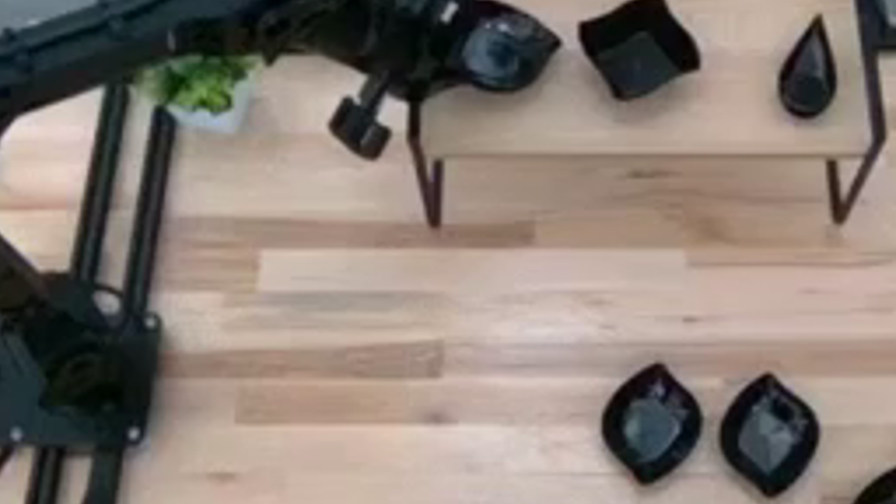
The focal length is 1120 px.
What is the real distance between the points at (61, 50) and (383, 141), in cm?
27.5
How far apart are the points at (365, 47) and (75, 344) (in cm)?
34.9
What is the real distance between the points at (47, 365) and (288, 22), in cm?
38.0
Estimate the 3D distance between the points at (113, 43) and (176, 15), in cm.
4.4
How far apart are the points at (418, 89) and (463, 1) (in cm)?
8.4
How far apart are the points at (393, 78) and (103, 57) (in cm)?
23.8
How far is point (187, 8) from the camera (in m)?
0.723
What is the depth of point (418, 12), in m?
0.896
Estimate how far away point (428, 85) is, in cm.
91.0
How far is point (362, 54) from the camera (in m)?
0.844
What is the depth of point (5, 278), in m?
0.812
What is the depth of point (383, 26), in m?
0.843
